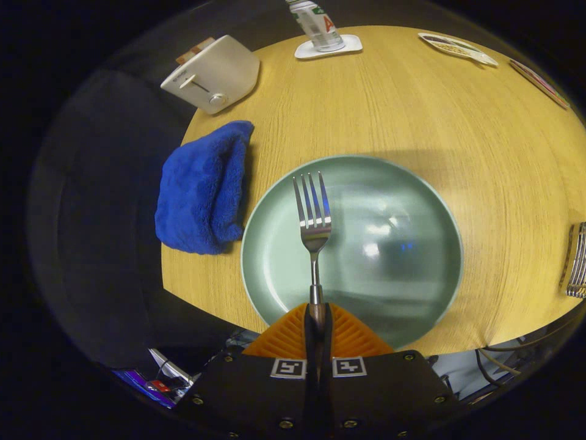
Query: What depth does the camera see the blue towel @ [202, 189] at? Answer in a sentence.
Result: It's about 206 millimetres away.
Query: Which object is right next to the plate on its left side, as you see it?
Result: The blue towel is next to the plate on its left.
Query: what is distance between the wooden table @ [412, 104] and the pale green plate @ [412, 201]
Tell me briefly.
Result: roughly 156 millimetres
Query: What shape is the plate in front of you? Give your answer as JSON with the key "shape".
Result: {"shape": "round"}
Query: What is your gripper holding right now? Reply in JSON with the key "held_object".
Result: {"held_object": "fork"}
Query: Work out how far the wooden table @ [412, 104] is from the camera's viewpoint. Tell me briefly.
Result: Maybe 172 millimetres.
